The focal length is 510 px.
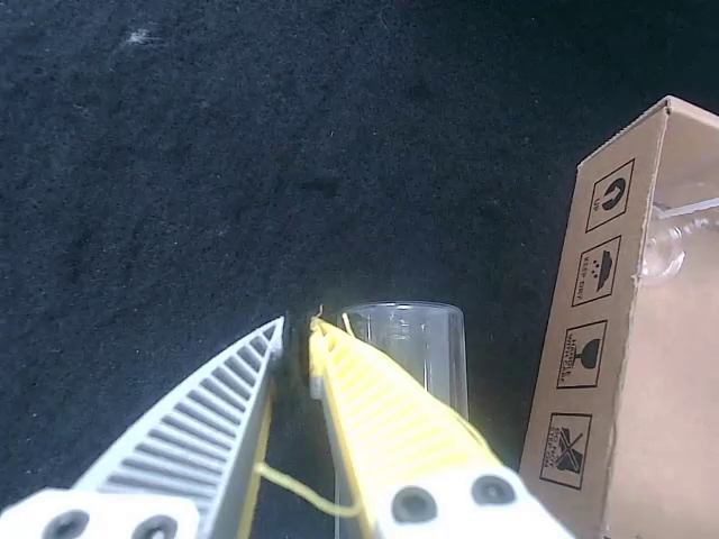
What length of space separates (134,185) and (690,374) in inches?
9.57

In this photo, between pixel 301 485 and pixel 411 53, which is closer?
pixel 301 485

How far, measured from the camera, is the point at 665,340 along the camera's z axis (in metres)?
0.22

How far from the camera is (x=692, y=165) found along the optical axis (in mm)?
200

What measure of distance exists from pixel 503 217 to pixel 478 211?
0.47 inches

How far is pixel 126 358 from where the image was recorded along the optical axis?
185 millimetres

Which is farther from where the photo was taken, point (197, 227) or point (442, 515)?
point (197, 227)

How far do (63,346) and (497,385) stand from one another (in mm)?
163

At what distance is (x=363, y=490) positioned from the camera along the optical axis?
0.08m

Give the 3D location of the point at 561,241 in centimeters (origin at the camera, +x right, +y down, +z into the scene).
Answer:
(9.4, -1.0, 22.7)

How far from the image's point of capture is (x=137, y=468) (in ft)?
0.27

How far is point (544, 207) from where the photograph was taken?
0.756ft

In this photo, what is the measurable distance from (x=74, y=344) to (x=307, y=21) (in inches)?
6.81

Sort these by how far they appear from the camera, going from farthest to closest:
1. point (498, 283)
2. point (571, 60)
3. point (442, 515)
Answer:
point (571, 60), point (498, 283), point (442, 515)

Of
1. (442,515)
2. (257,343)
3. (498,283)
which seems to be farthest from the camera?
(498,283)

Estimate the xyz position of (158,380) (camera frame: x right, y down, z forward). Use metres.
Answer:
(-0.068, 0.042, 0.184)

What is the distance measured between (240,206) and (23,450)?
0.11 metres

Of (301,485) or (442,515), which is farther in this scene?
(301,485)

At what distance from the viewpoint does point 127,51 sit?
8.75 inches

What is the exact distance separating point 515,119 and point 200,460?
21.4 cm

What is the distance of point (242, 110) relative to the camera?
22.2cm

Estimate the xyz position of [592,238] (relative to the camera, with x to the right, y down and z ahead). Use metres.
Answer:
(0.097, -0.010, 0.203)

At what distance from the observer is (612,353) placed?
16.4 cm
